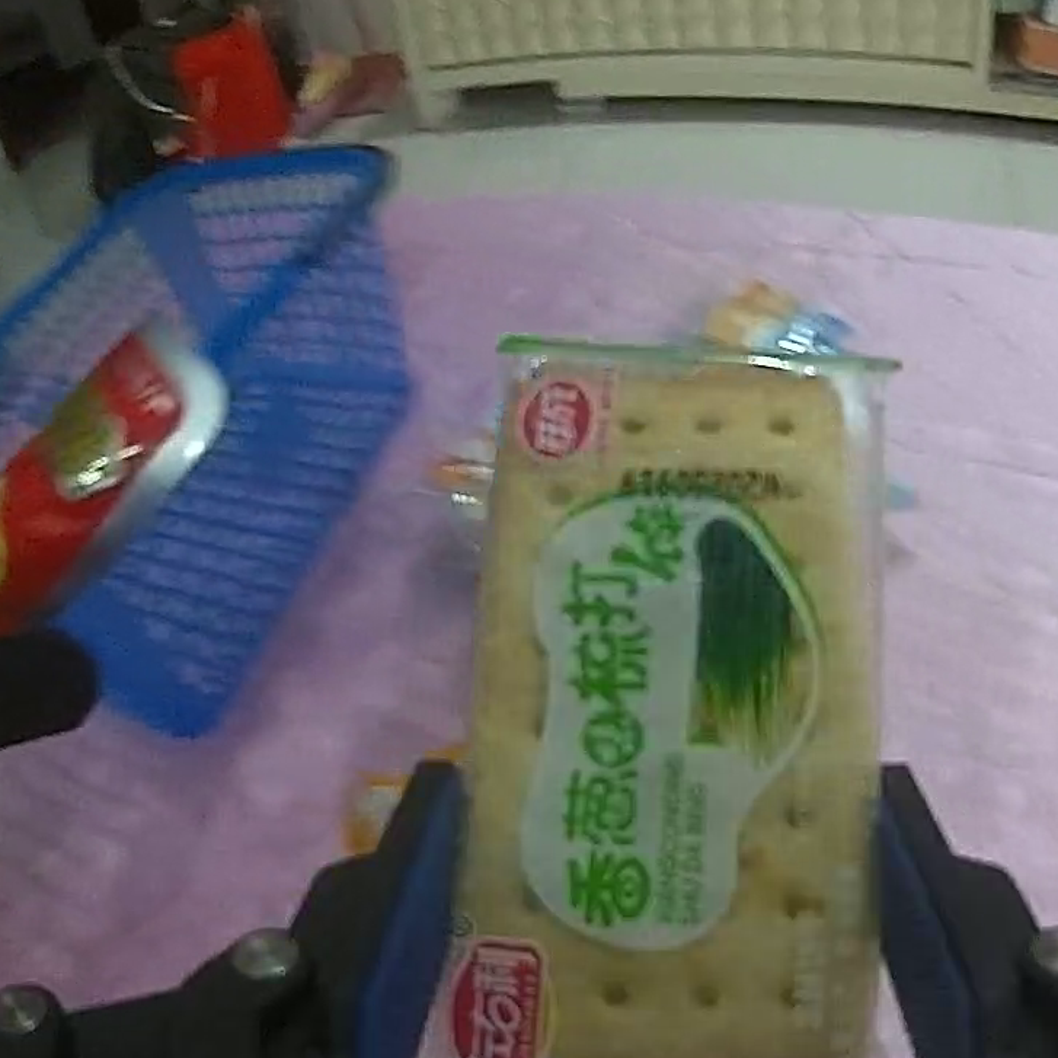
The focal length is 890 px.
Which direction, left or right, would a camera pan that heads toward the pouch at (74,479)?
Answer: Left.
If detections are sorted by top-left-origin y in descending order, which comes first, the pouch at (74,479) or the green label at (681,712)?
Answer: The green label.
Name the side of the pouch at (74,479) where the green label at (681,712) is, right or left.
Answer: Right.
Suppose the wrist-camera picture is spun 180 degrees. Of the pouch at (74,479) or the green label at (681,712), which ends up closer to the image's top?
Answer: The green label.
